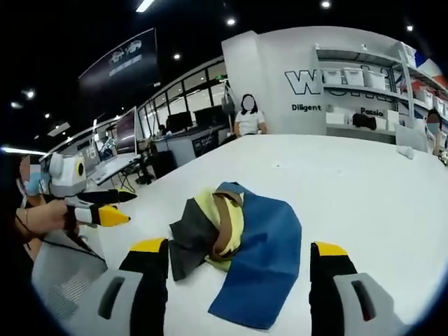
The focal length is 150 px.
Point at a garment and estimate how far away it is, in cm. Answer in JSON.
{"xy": [249, 122], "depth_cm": 216.7}
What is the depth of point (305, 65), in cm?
174.6
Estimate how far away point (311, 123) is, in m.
2.181
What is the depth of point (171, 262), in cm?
21.8
